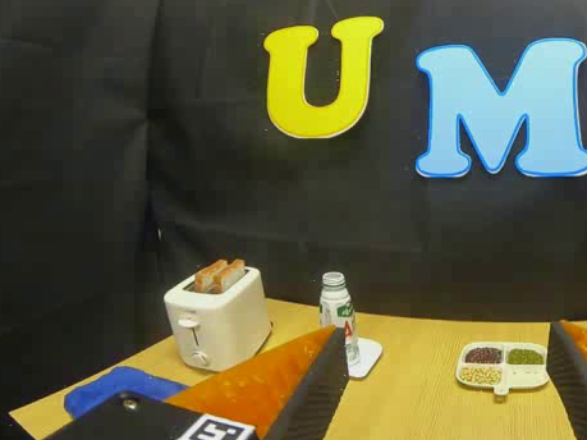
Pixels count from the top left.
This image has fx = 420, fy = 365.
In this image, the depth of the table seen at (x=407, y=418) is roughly 56.0 centimetres.
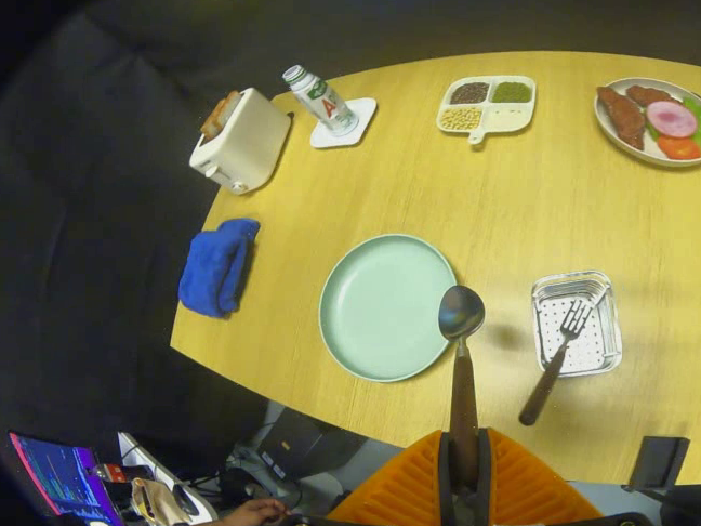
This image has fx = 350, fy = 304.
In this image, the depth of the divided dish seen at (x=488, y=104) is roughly 51.3 centimetres.
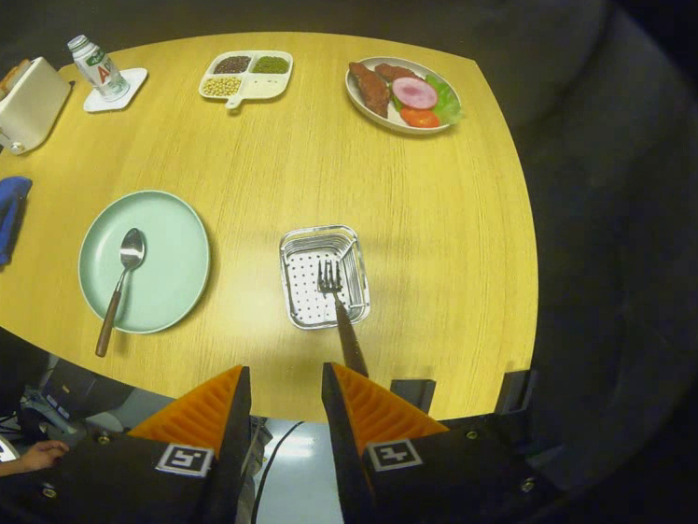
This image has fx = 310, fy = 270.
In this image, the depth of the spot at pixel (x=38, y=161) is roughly 35.1 centimetres.
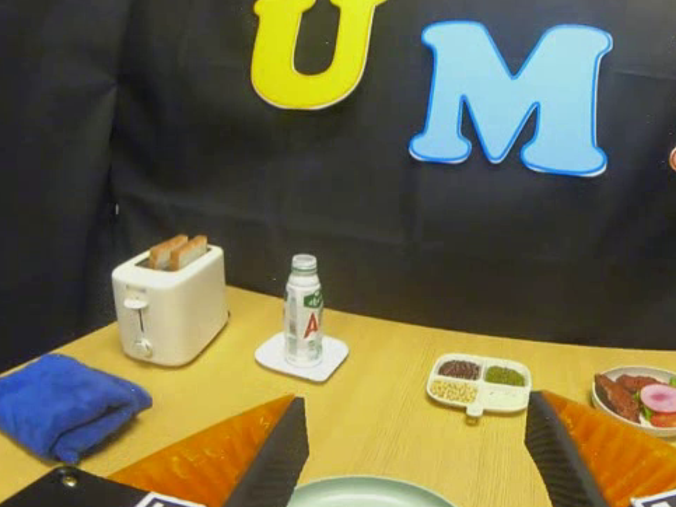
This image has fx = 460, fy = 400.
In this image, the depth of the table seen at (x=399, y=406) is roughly 63.6 centimetres.
